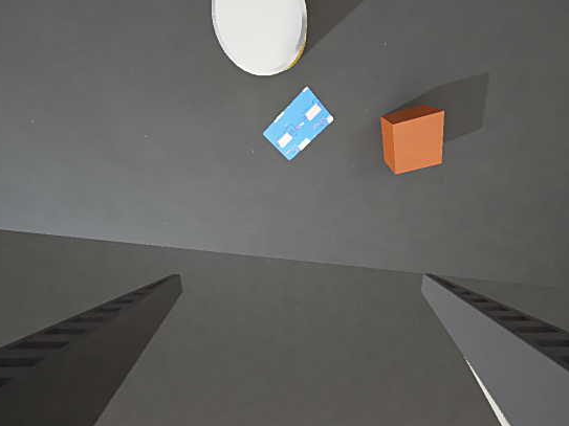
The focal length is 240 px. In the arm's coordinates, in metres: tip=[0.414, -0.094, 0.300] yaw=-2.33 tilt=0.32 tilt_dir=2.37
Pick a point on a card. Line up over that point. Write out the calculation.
Card: at (298, 124)
Spot straight below the gripper: (303, 126)
Error right in the image ≈ -0.007 m
Error up in the image ≈ 0.003 m
Image right, in the arm's axes = (cos(yaw), sin(yaw)) = (cos(-2.33), sin(-2.33)) = (-0.688, -0.725)
Image up, in the arm's axes = (-sin(yaw), cos(yaw)) = (0.725, -0.688)
Move = error right × image right + error up × image up = -0.007 × (-0.688, -0.725) + 0.003 × (0.725, -0.688) = (0.007, 0.003) m
New position = tip + move = (0.414, -0.094) + (0.007, 0.003) = (0.421, -0.091) m
Distance to move = √(0.007² + 0.003²) = 0.008 m
Lined up before the move (within 0.02 m)? 0.008 < 0.02, so yes
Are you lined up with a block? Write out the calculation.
Block: at (413, 138)
Spot straight below the gripper: (303, 126)
Error right in the image ≈ 0.134 m
Error up in the image ≈ -0.002 m
Image right, in the arm's axes = (cos(yaw), sin(yaw)) = (cos(-2.33), sin(-2.33)) = (-0.688, -0.725)
Image up, in the arm's axes = (-sin(yaw), cos(yaw)) = (0.725, -0.688)
Move = error right × image right + error up × image up = 0.134 × (-0.688, -0.725) + (-0.002) × (0.725, -0.688) = (-0.094, -0.096) m
New position = tip + move = (0.414, -0.094) + (-0.094, -0.096) = (0.320, -0.190) m
Distance to move = √((-0.094)² + (-0.096)²) = 0.134 m
Lined up (within 0.02 m)? 0.134 ≥ 0.02, so no
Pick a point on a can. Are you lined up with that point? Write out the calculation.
Can: at (260, 18)
Spot straight below the gripper: (303, 126)
Error right in the image ≈ -0.033 m
Error up in the image ≈ 0.102 m
Image right, in the arm's axes = (cos(yaw), sin(yaw)) = (cos(-2.33), sin(-2.33)) = (-0.688, -0.725)
Image up, in the arm's axes = (-sin(yaw), cos(yaw)) = (0.725, -0.688)
Move = error right × image right + error up × image up = -0.033 × (-0.688, -0.725) + 0.102 × (0.725, -0.688) = (0.097, -0.046) m
New position = tip + move = (0.414, -0.094) + (0.097, -0.046) = (0.511, -0.140) m
Distance to move = √(0.097² + (-0.046)²) = 0.107 m
Lined up (within 0.02 m)? 0.107 ≥ 0.02, so no
